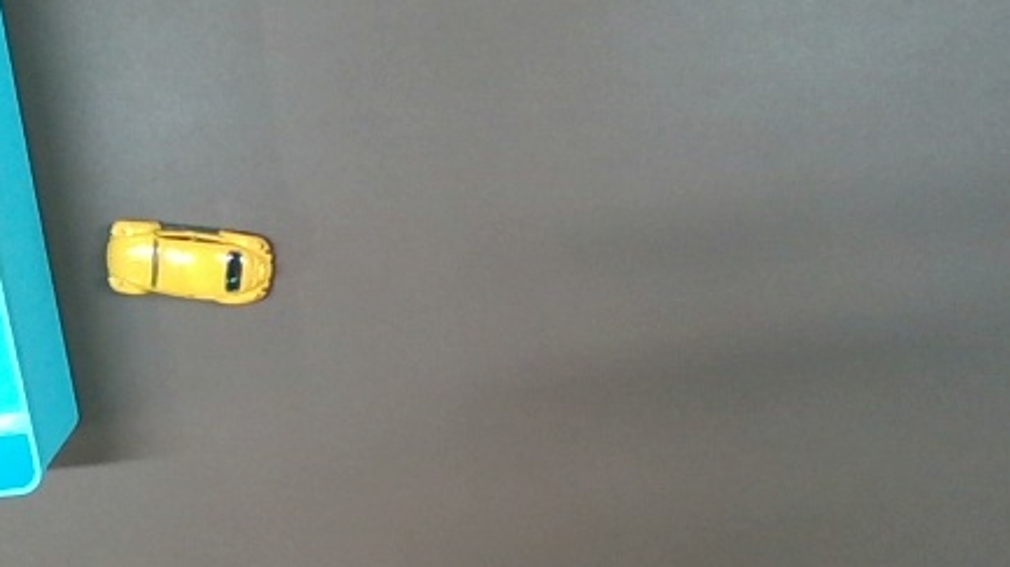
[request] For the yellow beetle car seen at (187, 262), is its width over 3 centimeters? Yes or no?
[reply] yes
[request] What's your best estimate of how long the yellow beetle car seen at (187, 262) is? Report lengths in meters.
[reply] 0.107 meters
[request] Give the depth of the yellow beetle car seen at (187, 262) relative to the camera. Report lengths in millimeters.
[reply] 567 millimeters
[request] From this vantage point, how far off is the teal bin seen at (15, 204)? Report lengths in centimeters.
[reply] 53.7 centimeters
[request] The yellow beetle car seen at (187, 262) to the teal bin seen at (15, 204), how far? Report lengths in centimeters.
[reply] 10.6 centimeters
